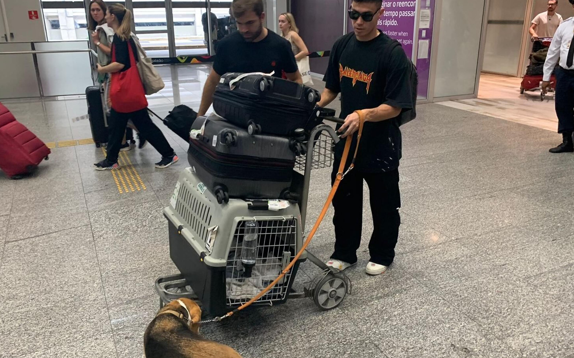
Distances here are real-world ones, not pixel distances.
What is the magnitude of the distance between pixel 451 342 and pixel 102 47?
4106mm

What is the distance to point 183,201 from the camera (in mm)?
2249

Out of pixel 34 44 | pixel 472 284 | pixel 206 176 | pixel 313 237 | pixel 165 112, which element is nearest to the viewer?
pixel 206 176

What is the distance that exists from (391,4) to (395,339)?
7335mm

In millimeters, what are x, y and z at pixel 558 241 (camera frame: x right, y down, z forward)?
(1878, 431, 3121)

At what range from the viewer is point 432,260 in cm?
291

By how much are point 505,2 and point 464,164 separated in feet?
29.3

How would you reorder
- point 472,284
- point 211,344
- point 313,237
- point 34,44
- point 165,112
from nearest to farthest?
point 211,344
point 472,284
point 313,237
point 165,112
point 34,44

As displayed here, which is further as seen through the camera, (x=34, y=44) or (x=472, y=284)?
(x=34, y=44)

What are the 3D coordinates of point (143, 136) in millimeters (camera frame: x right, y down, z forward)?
(-1507, -447, 4727)

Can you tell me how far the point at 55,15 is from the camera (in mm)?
12669

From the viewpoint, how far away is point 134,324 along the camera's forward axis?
2.30m

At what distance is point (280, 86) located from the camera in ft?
6.21

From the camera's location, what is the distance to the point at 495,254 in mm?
2971

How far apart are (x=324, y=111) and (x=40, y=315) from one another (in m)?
1.82

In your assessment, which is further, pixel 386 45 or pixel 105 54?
pixel 105 54

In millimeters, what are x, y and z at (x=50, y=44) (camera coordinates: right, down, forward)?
(-4695, -2672, 8949)

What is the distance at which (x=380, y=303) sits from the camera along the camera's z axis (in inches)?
97.9

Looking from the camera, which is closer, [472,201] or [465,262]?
[465,262]

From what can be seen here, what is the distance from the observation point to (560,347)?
213 cm

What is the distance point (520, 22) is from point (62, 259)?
11896 mm

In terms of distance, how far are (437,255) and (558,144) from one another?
355 cm

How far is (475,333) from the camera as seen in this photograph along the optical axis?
7.33 ft
